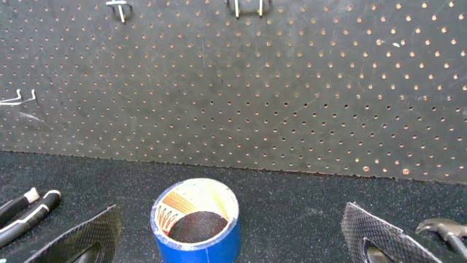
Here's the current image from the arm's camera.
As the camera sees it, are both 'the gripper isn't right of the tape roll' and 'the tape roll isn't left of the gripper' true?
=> no
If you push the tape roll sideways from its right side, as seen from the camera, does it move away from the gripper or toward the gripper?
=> away from the gripper
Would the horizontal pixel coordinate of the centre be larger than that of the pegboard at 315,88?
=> no
